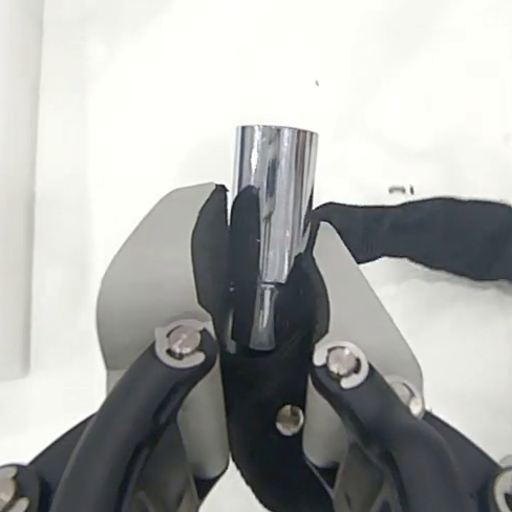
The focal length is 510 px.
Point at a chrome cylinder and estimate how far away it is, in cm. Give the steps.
Pixel: (277, 161)
Opposite edges: (259, 351), (277, 126)
Apparent size = √((277 − 259)² + (351 − 126)²) = 226 px
Physical size ≈ 5.1 cm
Depth = focal length × physical size ÷ apparent size = 510 × 5.1 ÷ 226 = 11.5 cm
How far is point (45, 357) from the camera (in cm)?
24.0
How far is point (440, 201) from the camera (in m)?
0.22
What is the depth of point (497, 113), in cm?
24.2
